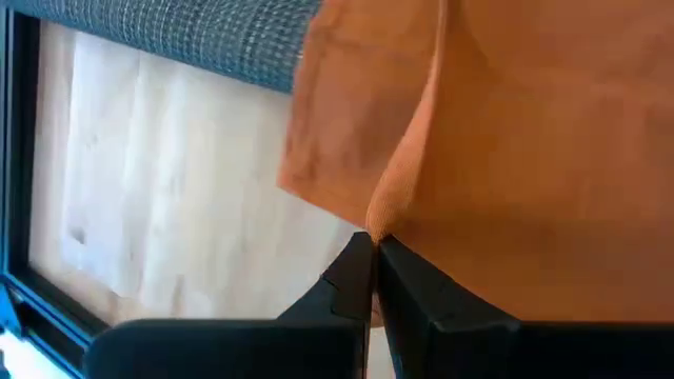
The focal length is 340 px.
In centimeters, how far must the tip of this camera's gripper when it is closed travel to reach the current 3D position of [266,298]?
20.8

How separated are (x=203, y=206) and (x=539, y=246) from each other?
256 millimetres

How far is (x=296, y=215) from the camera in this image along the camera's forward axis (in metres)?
0.262

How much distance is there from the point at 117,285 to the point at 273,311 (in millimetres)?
211

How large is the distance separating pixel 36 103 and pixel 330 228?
36.6 cm

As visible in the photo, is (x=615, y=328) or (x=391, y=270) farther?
(x=391, y=270)

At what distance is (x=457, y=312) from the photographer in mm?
60

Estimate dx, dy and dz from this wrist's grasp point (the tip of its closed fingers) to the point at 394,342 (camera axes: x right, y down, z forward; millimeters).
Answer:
(3, 17, -27)

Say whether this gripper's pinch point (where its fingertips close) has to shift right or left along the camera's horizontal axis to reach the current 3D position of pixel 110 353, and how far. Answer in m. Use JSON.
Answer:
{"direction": "left", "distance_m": 0.034}

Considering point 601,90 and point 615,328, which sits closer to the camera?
point 615,328

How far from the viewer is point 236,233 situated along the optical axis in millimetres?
285

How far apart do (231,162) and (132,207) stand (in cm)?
14.0

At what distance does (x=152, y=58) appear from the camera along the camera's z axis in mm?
291

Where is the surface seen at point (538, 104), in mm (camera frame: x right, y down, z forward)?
(89, -40, 151)

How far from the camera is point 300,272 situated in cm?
26.7

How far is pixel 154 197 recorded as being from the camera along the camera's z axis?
324mm

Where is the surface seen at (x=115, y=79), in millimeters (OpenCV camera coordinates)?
(-209, -106, 315)

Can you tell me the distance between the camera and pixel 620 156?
0.143 m

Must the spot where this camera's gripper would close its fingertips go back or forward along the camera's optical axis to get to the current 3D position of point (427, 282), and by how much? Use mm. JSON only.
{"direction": "back", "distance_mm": 37}

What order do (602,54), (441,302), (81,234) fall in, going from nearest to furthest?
(441,302) < (602,54) < (81,234)

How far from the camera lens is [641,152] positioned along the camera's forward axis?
141 mm

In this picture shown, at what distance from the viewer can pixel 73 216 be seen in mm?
384

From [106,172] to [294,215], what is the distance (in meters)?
0.222

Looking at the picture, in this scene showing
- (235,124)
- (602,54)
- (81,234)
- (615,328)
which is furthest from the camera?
(81,234)

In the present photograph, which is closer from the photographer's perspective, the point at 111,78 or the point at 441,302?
the point at 441,302

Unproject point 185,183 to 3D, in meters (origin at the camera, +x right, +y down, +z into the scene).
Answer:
(-0.138, -0.008, 0.305)

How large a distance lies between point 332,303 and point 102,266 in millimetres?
414
